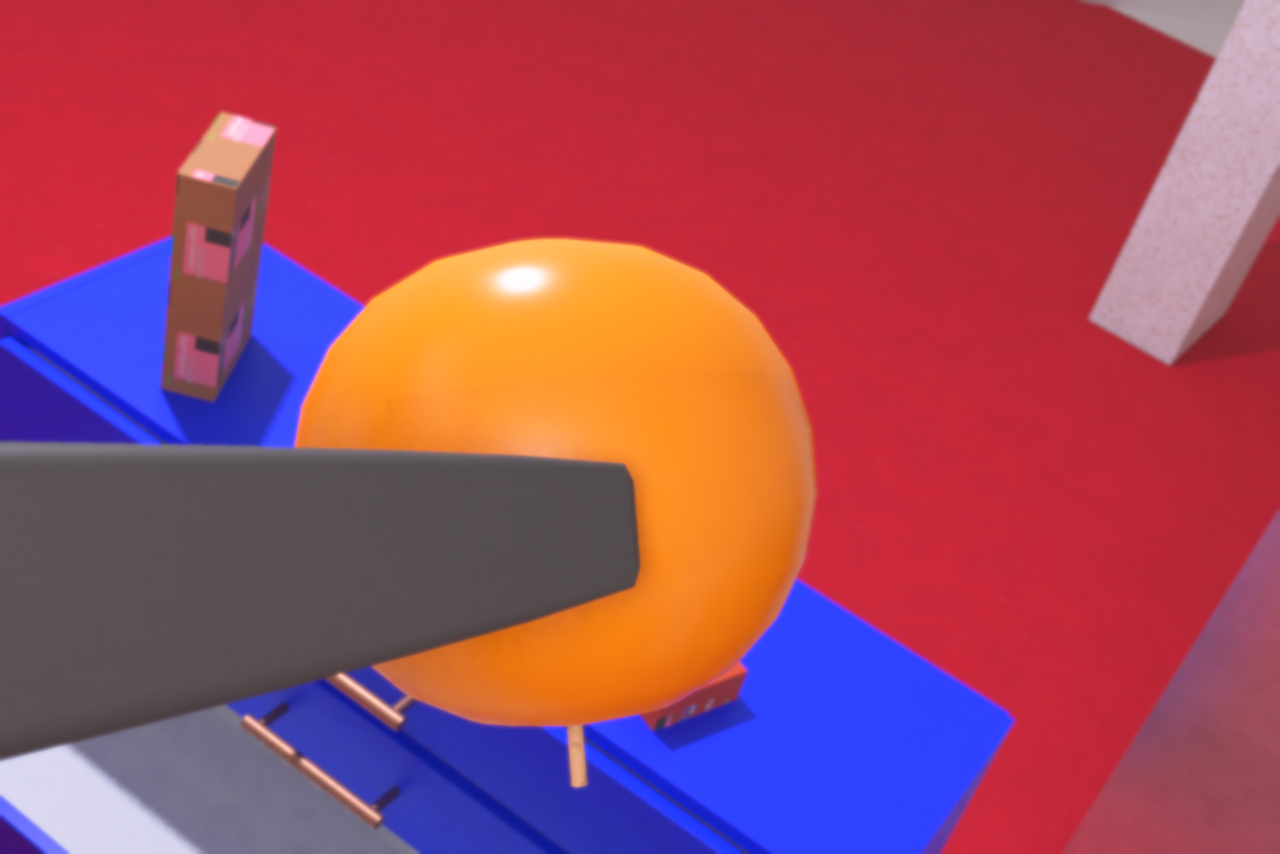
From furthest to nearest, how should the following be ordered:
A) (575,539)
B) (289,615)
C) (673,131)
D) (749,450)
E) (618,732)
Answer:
(673,131) → (618,732) → (749,450) → (575,539) → (289,615)

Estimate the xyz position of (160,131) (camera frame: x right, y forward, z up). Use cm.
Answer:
(-72.8, 247.0, 44.9)

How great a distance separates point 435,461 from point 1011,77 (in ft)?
11.345

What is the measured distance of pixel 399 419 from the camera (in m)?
0.218

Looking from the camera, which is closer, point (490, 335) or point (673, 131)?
point (490, 335)

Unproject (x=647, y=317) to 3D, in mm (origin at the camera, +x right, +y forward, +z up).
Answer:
(1, 223, 15)

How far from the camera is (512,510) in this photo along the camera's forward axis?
0.194m

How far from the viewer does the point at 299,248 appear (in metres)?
2.313

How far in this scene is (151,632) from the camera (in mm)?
167

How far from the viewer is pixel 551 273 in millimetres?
226

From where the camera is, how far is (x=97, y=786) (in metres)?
1.268

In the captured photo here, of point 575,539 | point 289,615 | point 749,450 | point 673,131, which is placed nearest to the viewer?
point 289,615

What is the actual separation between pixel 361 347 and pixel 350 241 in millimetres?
2179

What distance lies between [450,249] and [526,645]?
222.3 centimetres

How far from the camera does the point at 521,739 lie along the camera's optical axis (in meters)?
1.051

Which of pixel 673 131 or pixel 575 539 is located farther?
pixel 673 131

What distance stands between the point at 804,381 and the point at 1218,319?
902mm

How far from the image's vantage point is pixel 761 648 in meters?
1.121

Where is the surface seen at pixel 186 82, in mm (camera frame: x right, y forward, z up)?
(-726, 2605, 552)

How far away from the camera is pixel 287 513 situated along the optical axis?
0.177 metres

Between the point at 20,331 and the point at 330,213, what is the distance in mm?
1227

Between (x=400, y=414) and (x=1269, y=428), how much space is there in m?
2.567
